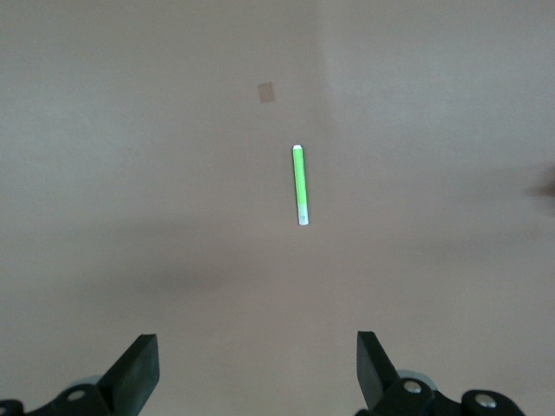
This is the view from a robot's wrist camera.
[INFO] required lateral move for the green marker pen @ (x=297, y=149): right
[INFO] forward gap from the gripper tips along the gripper's pointing direction to the green marker pen (inches): 15.6
[INFO] Own-frame vertical fingertip shift toward the green marker pen: up
